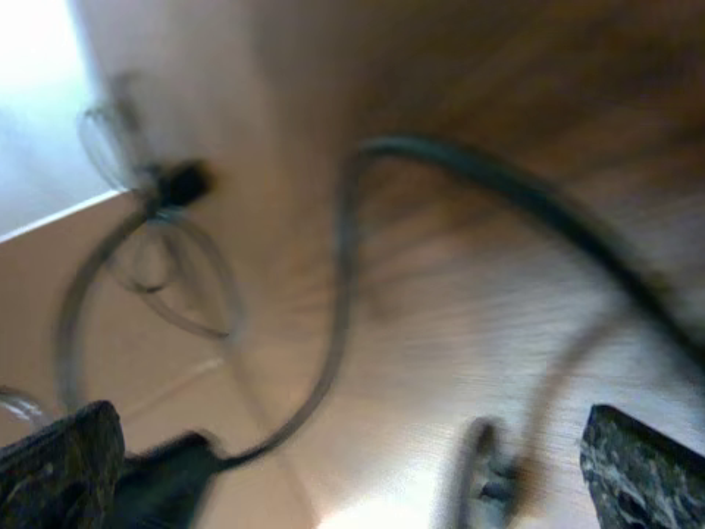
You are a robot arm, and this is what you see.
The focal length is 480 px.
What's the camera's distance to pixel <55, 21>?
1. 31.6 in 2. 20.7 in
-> 2
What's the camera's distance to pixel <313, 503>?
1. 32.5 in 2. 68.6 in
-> 1
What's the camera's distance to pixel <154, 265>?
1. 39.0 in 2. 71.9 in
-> 1
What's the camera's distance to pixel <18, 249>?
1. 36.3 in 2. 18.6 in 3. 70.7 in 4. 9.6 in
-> 1
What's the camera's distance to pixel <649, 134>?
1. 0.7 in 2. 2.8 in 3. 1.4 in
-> 2
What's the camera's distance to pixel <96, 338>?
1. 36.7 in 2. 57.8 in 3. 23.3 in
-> 1
